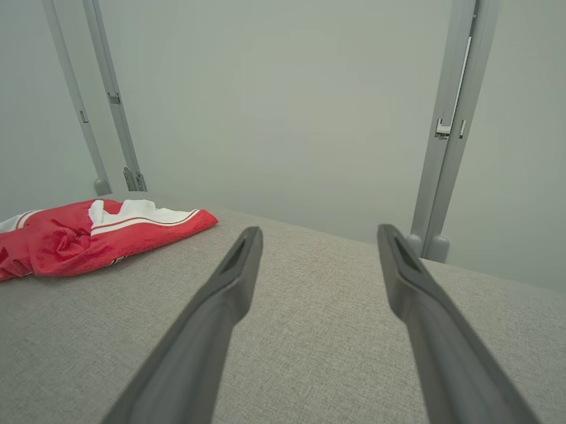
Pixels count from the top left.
The distance from the camera to the point at (393,213) is 63.7 centimeters.
Comparing the point at (372,63) and the point at (430,311), the more distant object is the point at (372,63).
As far as I can tell, the point at (0,29) is 68.5 centimeters from the camera.
